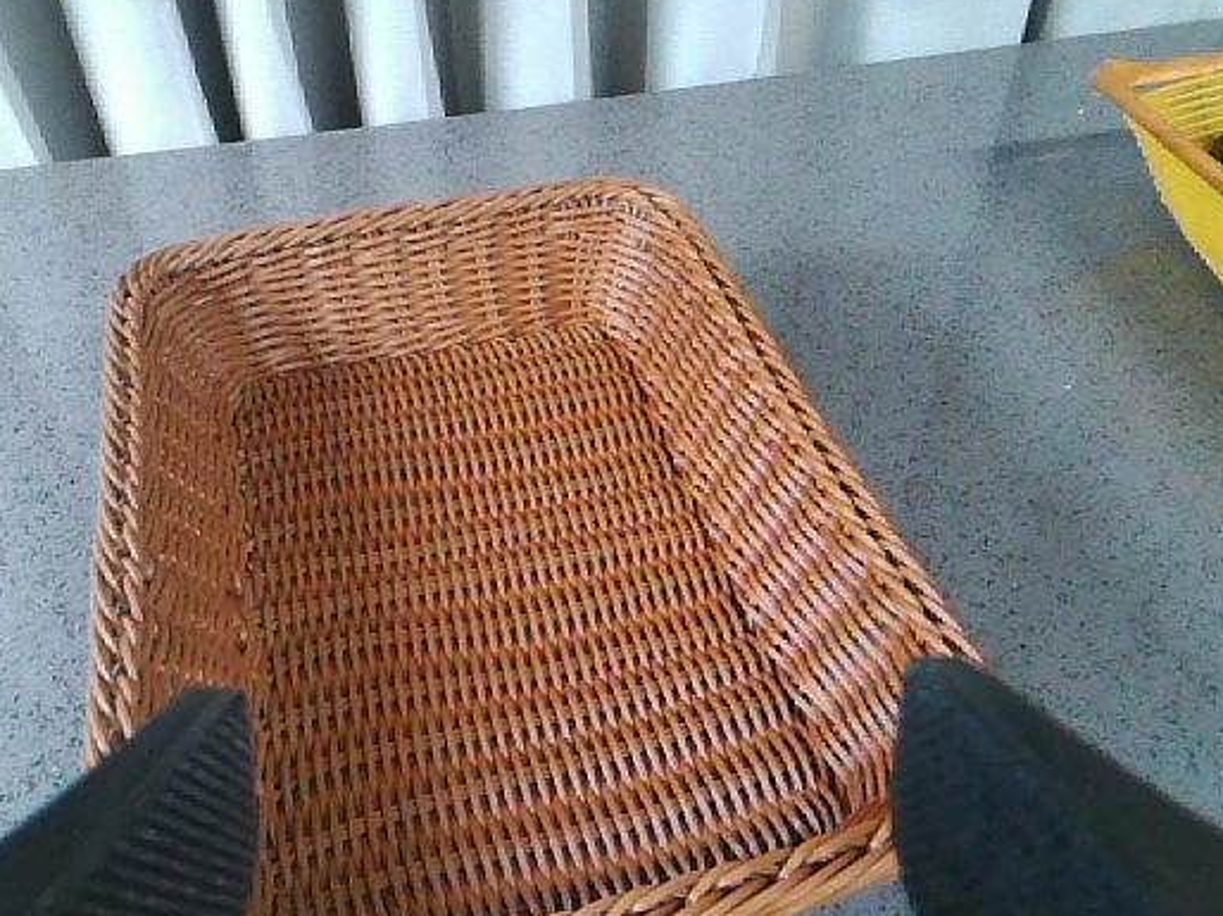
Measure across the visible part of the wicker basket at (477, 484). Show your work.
True size ~ 24.0 cm
Edges: (92, 688), (858, 477)
Size in pixels = sqrt((858 - 92)**2 + (688 - 477)**2) = 795 px
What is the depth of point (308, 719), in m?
0.38
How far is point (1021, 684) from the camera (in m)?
0.41
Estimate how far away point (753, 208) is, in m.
0.64
